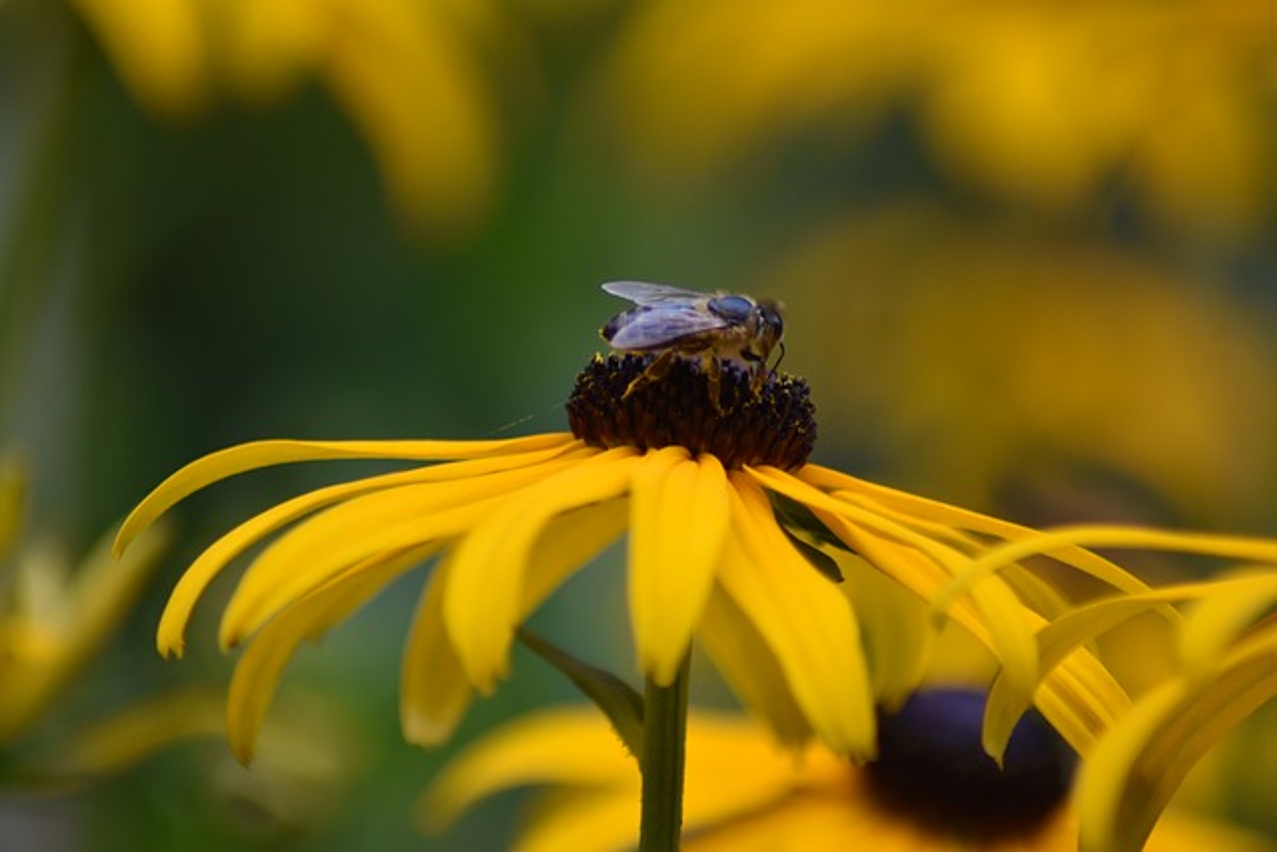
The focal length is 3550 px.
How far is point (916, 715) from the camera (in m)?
0.303
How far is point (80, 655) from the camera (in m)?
0.286
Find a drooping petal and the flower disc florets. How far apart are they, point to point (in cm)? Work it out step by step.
Drooping petal: pixel (314, 453), depth ~ 23.4 cm
Flower disc florets: pixel (695, 412), depth ~ 25.3 cm
Gap across the image ~ 2.6 cm
Depth gap = 25.3 - 23.4 = 1.9 cm
Straight-line distance = sqrt(gap across the image**2 + depth gap**2) = sqrt(2.6**2 + 1.9**2) = 3.2 cm
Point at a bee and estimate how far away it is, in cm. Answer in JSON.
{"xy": [695, 332], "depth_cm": 26.1}
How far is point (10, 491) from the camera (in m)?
0.276
